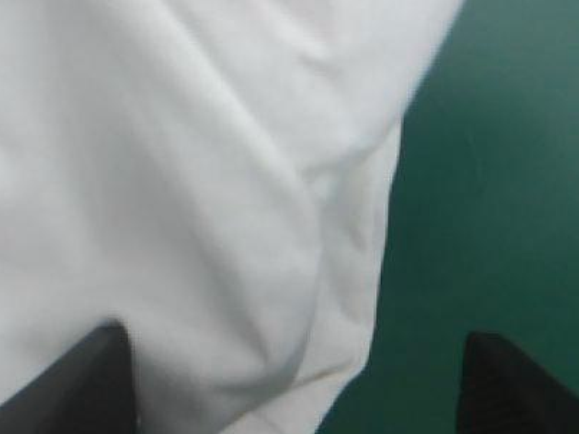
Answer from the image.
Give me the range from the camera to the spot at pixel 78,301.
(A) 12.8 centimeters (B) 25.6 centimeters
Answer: (A) 12.8 centimeters
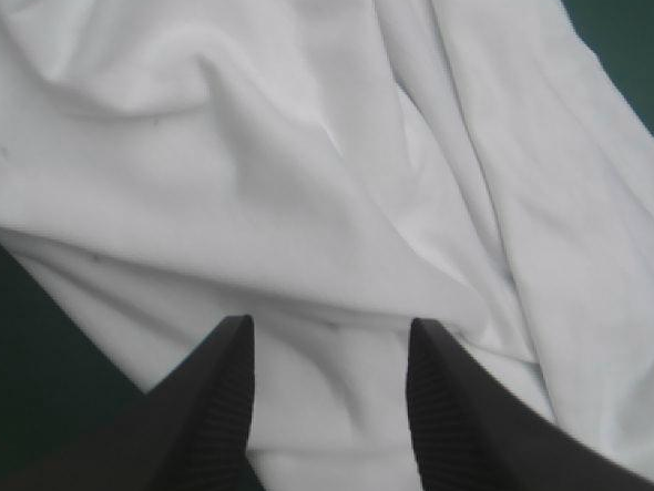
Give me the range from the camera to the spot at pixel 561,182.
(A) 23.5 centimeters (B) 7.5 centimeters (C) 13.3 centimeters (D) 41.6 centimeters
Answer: (A) 23.5 centimeters
